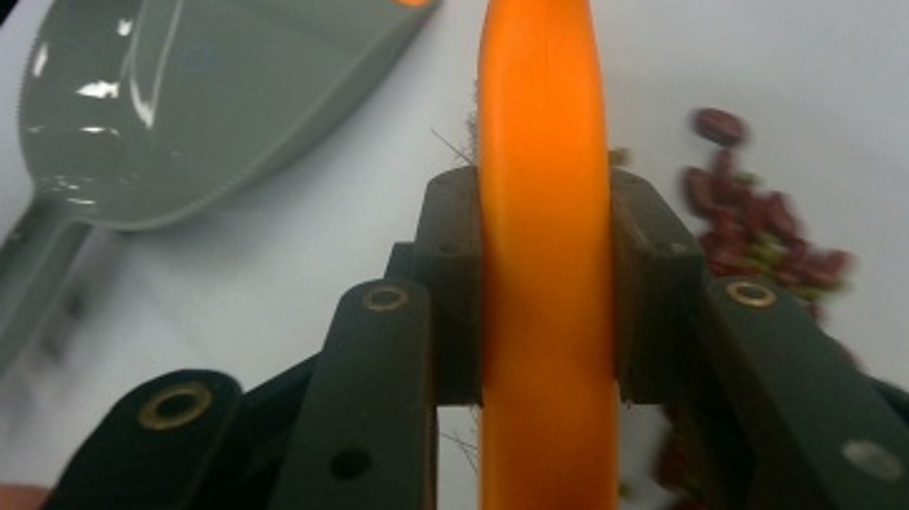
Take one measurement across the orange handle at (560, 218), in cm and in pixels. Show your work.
Real span ≈ 1.9 cm
Opposite edges: (483, 219), (609, 218)
Apparent span = √((609 - 483)² + (219 - 218)²) = 126 px
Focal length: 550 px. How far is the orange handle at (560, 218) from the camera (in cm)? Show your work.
Depth = focal length · real span / apparent span = 550 · 1.9 / 126 = 8.3 cm
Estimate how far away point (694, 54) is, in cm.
17.4
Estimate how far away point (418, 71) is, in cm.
20.9
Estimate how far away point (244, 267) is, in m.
0.22
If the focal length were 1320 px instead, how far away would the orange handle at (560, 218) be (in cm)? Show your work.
Depth = focal length · real span / apparent span = 1320 · 1.9 / 126 = 19.9 cm
